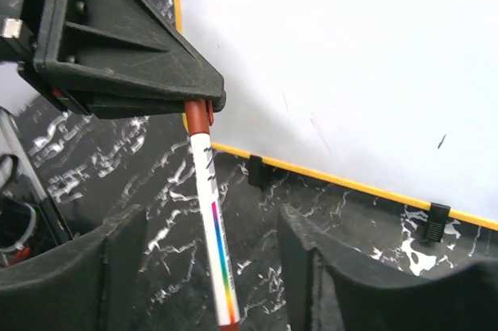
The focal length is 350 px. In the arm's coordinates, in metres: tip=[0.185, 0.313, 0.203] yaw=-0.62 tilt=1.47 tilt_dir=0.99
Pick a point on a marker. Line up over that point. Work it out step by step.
Marker: pixel (198, 107)
Going straight down, the gripper lands at: (224, 228)
Gap right in the picture ≈ -0.005 m
Gap up in the picture ≈ 0.058 m
Picture right, in the arm's axes = (cos(yaw), sin(yaw)) = (cos(-0.62), sin(-0.62)) = (0.814, -0.581)
Picture up, in the arm's axes = (-sin(yaw), cos(yaw)) = (0.581, 0.814)
Move = gap right · picture right + gap up · picture up = -0.005 · (0.814, -0.581) + 0.058 · (0.581, 0.814) = (0.030, 0.050) m
Goal = tip + move = (0.185, 0.313) + (0.030, 0.050) = (0.215, 0.363) m
Distance to move = √(0.030² + 0.050²) = 0.058 m
Lined up to begin with (within 0.02 m)? 0.058 ≥ 0.02, so no
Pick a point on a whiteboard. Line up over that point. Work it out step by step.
Whiteboard: pixel (376, 67)
Going straight down, the gripper lands at: (224, 228)
Gap right in the picture ≈ 0.097 m
Gap up in the picture ≈ 0.132 m
Picture right, in the arm's axes = (cos(yaw), sin(yaw)) = (cos(-0.62), sin(-0.62)) = (0.814, -0.581)
Picture up, in the arm's axes = (-sin(yaw), cos(yaw)) = (0.581, 0.814)
Move = gap right · picture right + gap up · picture up = 0.097 · (0.814, -0.581) + 0.132 · (0.581, 0.814) = (0.156, 0.051) m
Goal = tip + move = (0.185, 0.313) + (0.156, 0.051) = (0.341, 0.364) m
Distance to move = √(0.156² + 0.051²) = 0.164 m
Lined up to begin with (within 0.02 m)? 0.164 ≥ 0.02, so no
